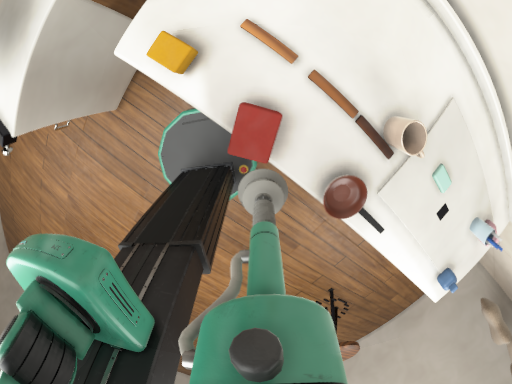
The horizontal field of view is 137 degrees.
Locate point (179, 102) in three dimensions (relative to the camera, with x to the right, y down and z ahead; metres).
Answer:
(-0.478, -0.559, 1.202)

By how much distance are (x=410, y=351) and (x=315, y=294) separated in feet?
5.70

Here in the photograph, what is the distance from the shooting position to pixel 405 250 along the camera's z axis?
57.1 centimetres

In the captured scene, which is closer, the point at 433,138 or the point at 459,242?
the point at 433,138

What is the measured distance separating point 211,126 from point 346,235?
1.31 meters

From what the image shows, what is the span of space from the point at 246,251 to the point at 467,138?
2.337 ft

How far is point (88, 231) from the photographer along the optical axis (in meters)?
1.67

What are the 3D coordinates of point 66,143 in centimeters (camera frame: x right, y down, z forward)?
(-161.6, -41.4, 128.9)

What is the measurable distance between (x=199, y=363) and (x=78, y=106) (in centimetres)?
127.4

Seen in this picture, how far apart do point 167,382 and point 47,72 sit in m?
1.05

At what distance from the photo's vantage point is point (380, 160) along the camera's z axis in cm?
44.9

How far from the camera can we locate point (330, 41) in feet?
1.13

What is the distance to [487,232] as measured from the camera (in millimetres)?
433

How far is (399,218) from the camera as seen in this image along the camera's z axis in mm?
508

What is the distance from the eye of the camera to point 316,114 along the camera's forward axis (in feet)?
1.35

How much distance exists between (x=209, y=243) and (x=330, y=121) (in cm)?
46.3

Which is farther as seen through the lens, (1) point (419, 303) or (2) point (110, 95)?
(1) point (419, 303)

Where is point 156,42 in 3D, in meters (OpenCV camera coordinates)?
(-0.188, -0.283, 0.306)

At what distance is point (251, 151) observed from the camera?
389mm

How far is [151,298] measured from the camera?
14.32 inches

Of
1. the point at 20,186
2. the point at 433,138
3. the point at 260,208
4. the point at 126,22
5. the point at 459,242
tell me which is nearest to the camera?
the point at 260,208

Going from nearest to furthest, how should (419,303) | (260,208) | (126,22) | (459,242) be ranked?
(260,208)
(459,242)
(126,22)
(419,303)

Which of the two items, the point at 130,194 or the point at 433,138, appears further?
the point at 130,194
